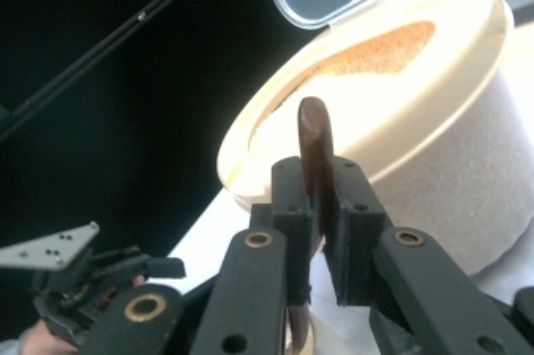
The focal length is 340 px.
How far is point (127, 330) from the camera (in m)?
0.052
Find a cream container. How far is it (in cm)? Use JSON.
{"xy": [428, 44], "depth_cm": 16.4}
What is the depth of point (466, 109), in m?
0.146
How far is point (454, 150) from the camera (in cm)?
16.1
